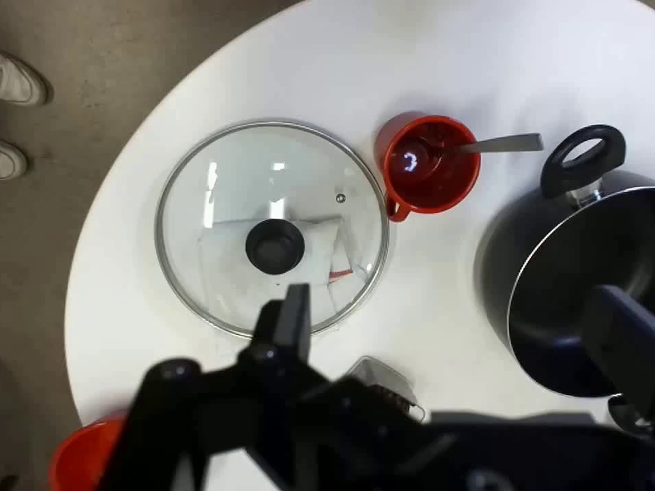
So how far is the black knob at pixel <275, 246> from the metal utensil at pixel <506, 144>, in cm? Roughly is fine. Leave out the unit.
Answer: 23
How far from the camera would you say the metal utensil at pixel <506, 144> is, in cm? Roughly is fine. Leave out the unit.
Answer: 43
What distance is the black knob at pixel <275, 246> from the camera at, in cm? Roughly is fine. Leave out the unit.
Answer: 49
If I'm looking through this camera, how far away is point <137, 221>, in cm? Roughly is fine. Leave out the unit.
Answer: 54
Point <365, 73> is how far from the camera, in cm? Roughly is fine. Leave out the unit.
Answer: 51
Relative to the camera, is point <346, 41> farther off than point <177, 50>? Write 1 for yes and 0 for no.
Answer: 0
